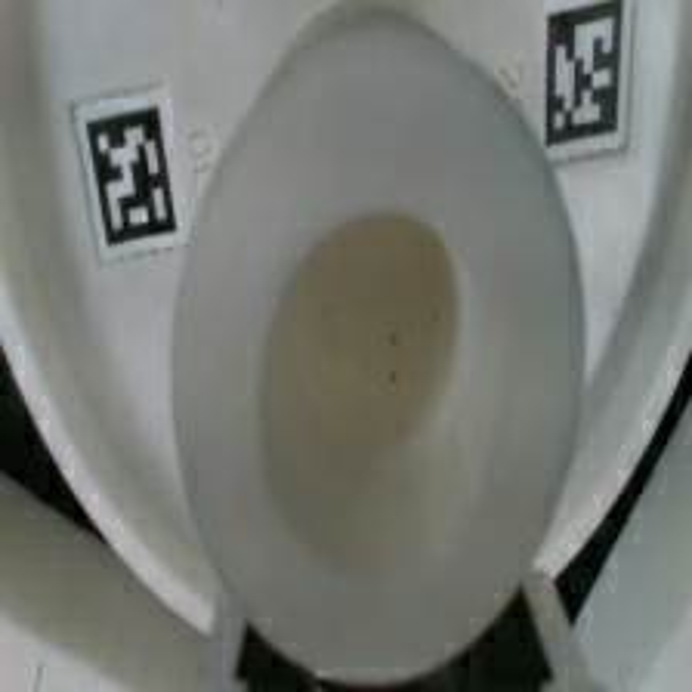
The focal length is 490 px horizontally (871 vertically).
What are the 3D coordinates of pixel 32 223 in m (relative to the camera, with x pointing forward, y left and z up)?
(0.137, 0.089, 0.018)

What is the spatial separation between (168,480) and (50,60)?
0.074m

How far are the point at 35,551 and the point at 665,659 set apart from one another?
196mm

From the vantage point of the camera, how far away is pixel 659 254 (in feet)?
0.477

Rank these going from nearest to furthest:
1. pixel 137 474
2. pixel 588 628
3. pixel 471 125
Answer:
pixel 471 125 < pixel 137 474 < pixel 588 628

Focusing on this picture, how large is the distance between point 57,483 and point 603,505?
0.589ft

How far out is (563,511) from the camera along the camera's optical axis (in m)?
0.167

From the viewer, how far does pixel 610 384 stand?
155 mm

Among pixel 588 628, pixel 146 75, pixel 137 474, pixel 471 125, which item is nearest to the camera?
pixel 471 125

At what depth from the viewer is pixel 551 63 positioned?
13.3cm

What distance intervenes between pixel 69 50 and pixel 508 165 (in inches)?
4.89

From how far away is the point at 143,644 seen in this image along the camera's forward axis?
15.5 centimetres

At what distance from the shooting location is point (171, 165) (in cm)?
13.5

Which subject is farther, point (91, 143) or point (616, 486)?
point (616, 486)

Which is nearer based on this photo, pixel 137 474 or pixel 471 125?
pixel 471 125

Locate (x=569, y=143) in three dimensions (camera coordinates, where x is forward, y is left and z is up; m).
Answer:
(0.138, -0.062, 0.031)

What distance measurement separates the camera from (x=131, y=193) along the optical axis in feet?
0.446

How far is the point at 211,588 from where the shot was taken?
0.525 feet

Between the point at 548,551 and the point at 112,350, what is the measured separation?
0.145 meters

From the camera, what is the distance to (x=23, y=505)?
152mm

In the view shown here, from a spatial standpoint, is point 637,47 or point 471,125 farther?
point 637,47

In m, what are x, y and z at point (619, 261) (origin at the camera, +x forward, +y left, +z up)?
(0.146, -0.080, 0.013)

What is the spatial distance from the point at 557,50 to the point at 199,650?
15.0cm
